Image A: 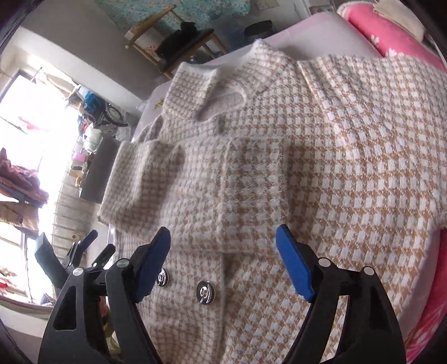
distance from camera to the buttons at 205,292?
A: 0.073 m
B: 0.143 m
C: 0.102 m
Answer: B
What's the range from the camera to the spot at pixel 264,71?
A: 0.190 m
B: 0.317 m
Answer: A
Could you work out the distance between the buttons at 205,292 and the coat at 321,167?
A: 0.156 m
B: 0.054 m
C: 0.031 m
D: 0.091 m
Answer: A
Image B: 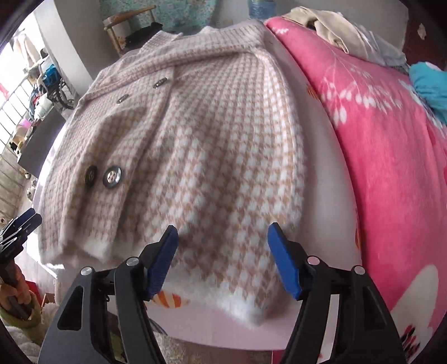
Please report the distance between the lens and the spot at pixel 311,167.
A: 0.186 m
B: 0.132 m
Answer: B
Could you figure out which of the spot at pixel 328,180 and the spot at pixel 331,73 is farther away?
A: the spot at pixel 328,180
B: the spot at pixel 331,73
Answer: B
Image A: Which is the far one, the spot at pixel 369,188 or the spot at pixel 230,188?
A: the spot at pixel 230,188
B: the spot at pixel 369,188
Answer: A
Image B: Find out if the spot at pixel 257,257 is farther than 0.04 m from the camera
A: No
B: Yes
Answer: B
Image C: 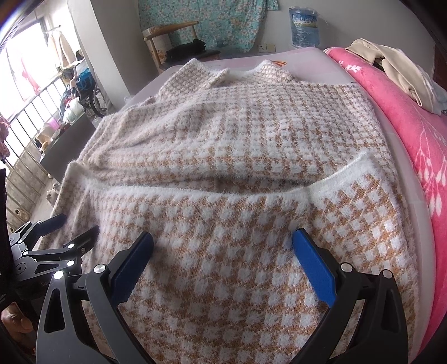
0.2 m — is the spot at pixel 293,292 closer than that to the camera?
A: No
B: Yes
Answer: B
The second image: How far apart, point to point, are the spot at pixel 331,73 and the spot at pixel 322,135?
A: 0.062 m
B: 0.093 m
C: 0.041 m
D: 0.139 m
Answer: D
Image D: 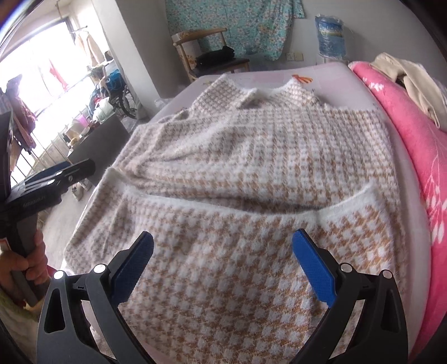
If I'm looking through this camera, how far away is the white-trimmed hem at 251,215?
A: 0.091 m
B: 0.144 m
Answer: B
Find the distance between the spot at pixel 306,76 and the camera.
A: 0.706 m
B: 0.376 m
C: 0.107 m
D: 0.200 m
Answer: B
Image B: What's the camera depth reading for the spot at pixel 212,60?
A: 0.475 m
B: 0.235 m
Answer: B
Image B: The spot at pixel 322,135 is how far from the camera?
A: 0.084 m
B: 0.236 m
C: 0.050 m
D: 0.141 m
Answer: D
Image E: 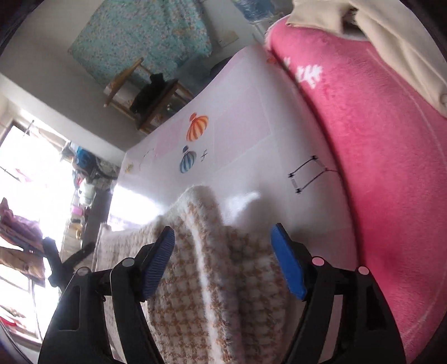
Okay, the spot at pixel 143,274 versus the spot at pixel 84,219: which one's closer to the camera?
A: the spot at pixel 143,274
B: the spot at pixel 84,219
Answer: A
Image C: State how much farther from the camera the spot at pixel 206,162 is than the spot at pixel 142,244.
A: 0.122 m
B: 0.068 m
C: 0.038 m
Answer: C
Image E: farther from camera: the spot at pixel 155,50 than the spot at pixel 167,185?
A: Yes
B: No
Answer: A
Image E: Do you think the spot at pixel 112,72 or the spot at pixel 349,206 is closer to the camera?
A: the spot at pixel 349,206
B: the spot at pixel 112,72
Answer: A
